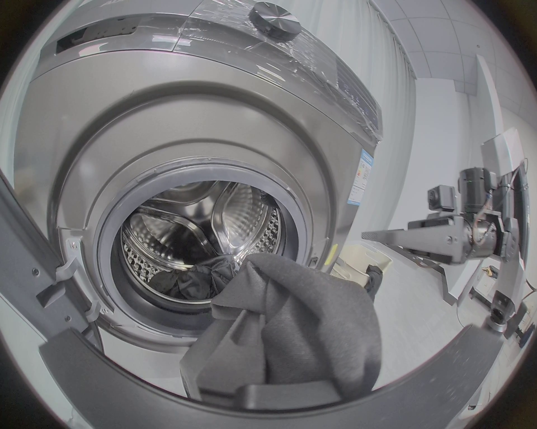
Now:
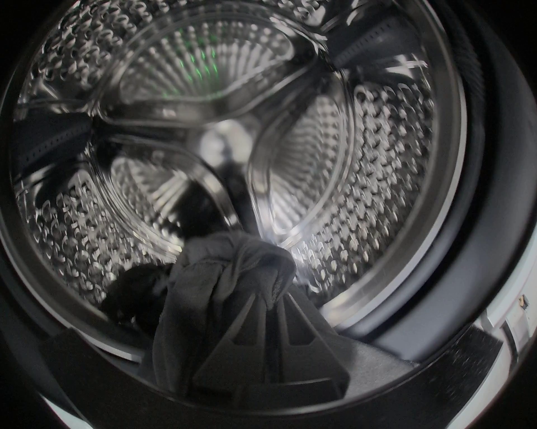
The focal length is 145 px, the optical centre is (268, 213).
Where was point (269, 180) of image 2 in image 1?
[222, 222]
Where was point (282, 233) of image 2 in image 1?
[234, 247]
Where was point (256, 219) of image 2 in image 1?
[218, 241]
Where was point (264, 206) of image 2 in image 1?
[222, 235]
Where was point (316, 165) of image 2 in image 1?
[250, 207]
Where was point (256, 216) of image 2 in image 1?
[218, 240]
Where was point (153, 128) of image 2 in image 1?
[160, 202]
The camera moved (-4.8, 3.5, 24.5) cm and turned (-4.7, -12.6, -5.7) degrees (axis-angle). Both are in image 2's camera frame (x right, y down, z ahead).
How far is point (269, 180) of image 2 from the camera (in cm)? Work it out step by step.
In image 1: (222, 222)
Lens distortion: small
With the camera's turn undone = (222, 222) rotated by (4.7, 12.6, 5.7) degrees = (255, 207)
Parallax in y = 207 - 180 = 27 px
Pixels from centre = 207 - 213 = -6 px
Depth = (focal length * move down - pixels from centre * move ahead) / parallax = (145 * 3.5 - (-6) * 24.5) / 27 = (507.5 - (-147)) / 27 = 654.5 / 27 = 24.2 cm
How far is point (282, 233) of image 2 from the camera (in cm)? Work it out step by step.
In image 1: (234, 247)
Lens distortion: small
With the camera's turn undone = (234, 247) rotated by (4.7, 12.6, 5.7) degrees = (264, 232)
Parallax in x = 264 - 282 = -18 px
Pixels from centre = 264 - 268 = -4 px
Depth = (focal length * move right - pixels from centre * move ahead) / parallax = (145 * (-4.8) - (-4) * 24.5) / (-18) = (-696 - (-98)) / (-18) = -598 / (-18) = 33.2 cm
